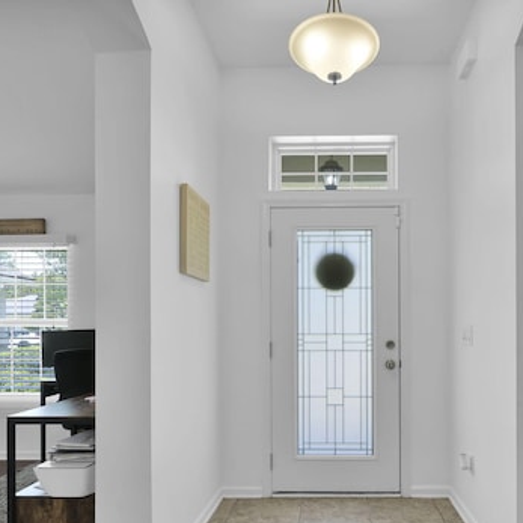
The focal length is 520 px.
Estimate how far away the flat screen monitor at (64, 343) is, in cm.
386.2
